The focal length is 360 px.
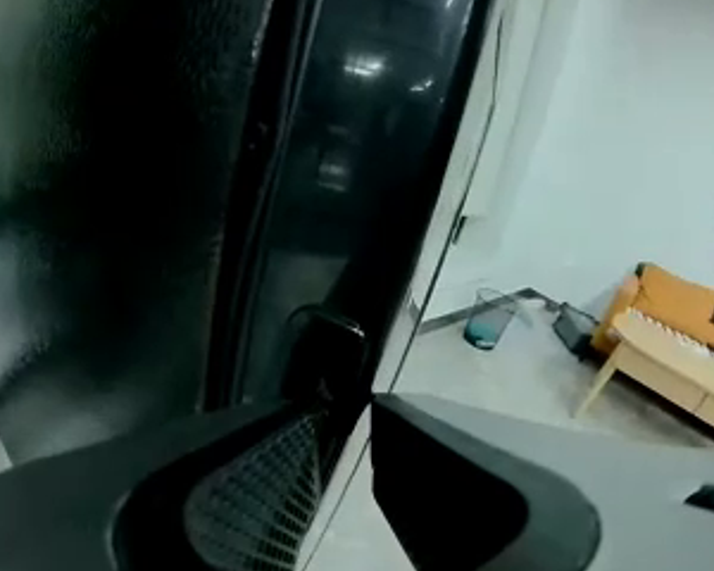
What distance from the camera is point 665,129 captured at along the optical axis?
192.4 cm

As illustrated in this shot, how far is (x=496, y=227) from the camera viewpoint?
6.363ft

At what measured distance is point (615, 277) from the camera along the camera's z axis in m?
2.373

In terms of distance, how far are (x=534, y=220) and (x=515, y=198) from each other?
37.5 cm

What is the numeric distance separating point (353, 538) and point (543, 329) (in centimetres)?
194.2

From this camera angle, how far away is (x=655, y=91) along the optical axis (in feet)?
6.191

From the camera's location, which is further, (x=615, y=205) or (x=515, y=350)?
(x=615, y=205)

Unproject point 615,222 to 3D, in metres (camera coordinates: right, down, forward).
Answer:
(1.910, -0.408, 2.294)

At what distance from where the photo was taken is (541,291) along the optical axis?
8.994 ft

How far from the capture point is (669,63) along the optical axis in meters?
1.759

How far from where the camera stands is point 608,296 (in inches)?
95.73

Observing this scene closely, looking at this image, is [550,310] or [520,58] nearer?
[520,58]

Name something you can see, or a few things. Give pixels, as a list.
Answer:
- fridge door [417, 51]

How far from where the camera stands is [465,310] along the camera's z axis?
2.037 m

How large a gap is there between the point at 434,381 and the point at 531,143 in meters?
1.321

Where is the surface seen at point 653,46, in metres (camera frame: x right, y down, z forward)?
(2.177, -1.638, 1.790)

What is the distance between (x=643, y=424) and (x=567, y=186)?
158.8 centimetres

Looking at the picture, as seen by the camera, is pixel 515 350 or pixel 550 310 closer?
pixel 515 350
